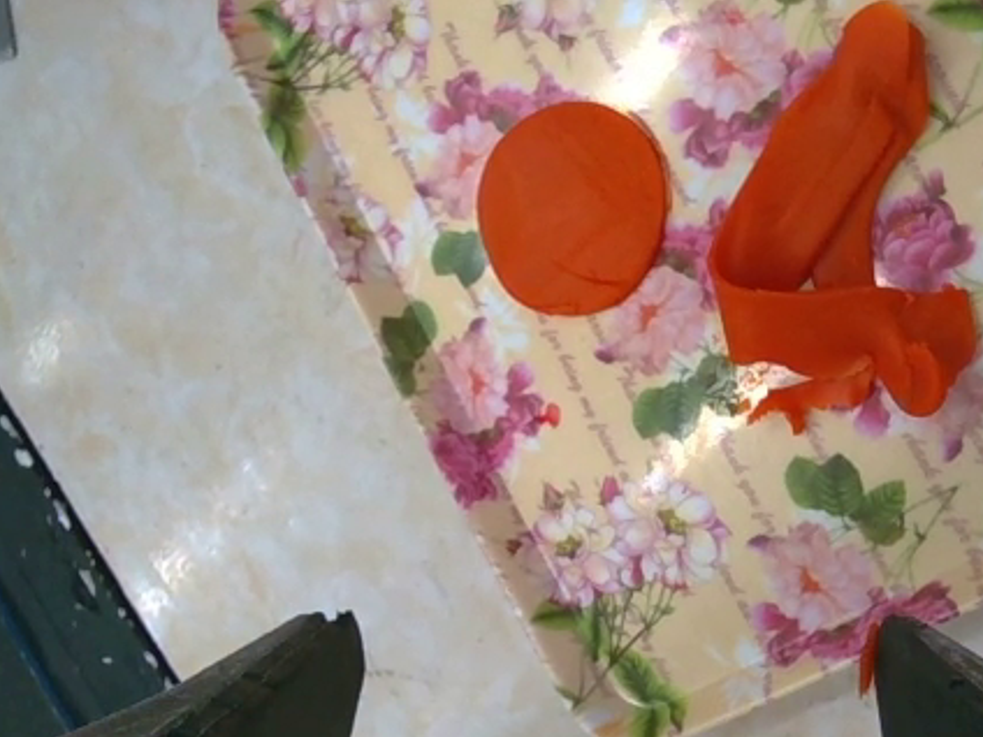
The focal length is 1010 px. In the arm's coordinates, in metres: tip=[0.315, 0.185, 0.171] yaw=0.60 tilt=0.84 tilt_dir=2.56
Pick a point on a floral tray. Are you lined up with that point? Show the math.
Floral tray: at (710, 543)
Going straight down, the gripper lands at: (824, 516)
Offset right in the picture ≈ -0.034 m
Offset up in the picture ≈ -0.011 m
Picture right, in the arm's axes = (cos(yaw), sin(yaw)) = (cos(0.60), sin(0.60)) = (0.825, 0.565)
Picture up, in the arm's axes = (-sin(yaw), cos(yaw)) = (-0.565, 0.825)
Move = offset right * picture right + offset up * picture up = -0.034 * (0.825, 0.565) + (-0.011) * (-0.565, 0.825) = (-0.022, -0.028) m
New position = tip + move = (0.315, 0.185) + (-0.022, -0.028) = (0.293, 0.157) m
Distance to move = sqrt((-0.022)^2 + (-0.028)^2) = 0.036 m
Lined up (within 0.02 m)? 0.036 >= 0.02, so no
